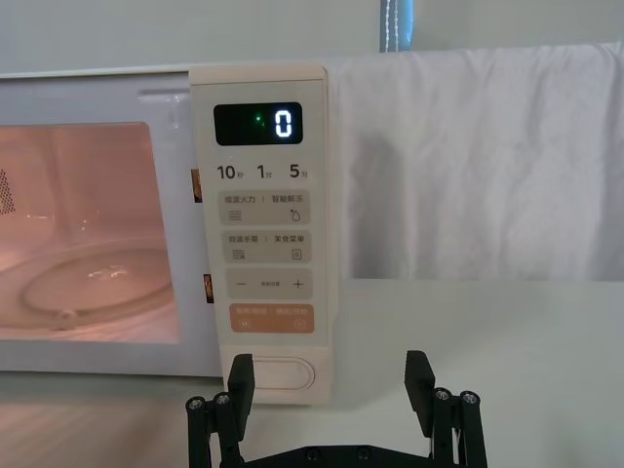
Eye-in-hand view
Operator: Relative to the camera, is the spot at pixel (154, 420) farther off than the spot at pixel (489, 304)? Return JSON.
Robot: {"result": false}
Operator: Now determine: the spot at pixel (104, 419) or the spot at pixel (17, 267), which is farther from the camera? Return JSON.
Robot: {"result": "spot at pixel (17, 267)"}
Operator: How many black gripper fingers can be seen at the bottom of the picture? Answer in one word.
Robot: Two
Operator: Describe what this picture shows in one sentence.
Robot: A robot gripper is in front of a pale microwave with a control panel and a glowing interior, with a white cloth hanging to the right.
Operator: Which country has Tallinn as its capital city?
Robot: Estonia
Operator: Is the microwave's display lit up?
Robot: Yes, it is lit.
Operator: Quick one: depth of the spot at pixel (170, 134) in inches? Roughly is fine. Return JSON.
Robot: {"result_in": 9}
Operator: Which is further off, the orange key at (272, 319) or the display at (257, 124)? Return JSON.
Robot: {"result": "orange key"}
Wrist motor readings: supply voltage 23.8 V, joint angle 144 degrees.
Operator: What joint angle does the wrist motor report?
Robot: 144 degrees
